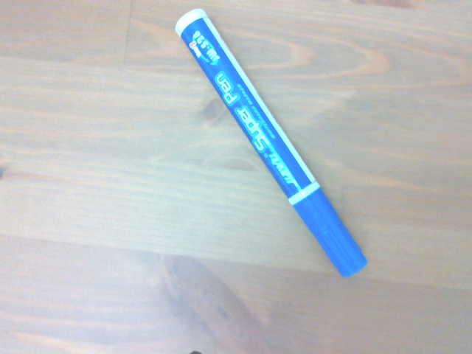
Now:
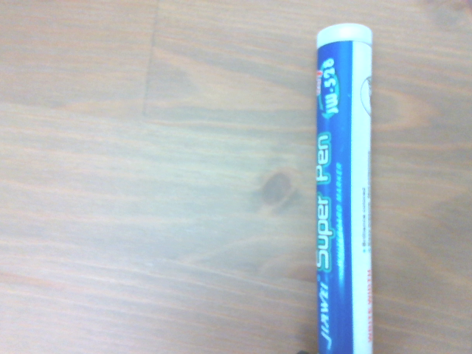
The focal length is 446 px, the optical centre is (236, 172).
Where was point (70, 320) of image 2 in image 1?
[75, 202]
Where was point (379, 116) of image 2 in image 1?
[279, 58]
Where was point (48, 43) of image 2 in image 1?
[60, 20]
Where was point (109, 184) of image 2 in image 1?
[100, 110]
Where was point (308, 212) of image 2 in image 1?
[234, 124]
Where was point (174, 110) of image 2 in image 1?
[143, 60]
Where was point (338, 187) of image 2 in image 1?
[246, 97]
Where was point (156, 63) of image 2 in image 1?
[131, 30]
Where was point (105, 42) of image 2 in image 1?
[98, 17]
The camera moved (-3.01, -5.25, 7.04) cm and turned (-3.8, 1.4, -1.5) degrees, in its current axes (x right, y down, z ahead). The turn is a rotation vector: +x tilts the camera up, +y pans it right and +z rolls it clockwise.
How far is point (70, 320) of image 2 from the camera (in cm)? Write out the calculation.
Same point in image 1: (75, 202)
Lens distortion: small
Corrected for the turn = (75, 202) rotated by (3.8, -1.4, 1.5) degrees = (63, 168)
Parallax in y = 168 − 320 = -152 px
Pixels from centre = 168 − 172 = -4 px
Depth = (focal length × move down − pixels from centre × move ahead) / parallax = (446 × (-5.25) − (-4) × 7.04) / (-152) = (-2341.5 − (-28.16)) / (-152) = -2313.34 / (-152) = 15.2 cm
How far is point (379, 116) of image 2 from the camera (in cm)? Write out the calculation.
Same point in image 1: (279, 58)
Lens distortion: small
Corrected for the turn = (279, 58) rotated by (3.8, -1.4, 1.5) degrees = (272, 27)
Parallax in x = 272 − 379 = -107 px
Pixels from centre = 272 − 236 = 36 px
Depth = (focal length × move right − pixels from centre × move ahead) / parallax = (446 × (-3.01) − 36 × 7.04) / (-107) = (-1342.46 − 253.44) / (-107) = -1595.9 / (-107) = 14.9 cm
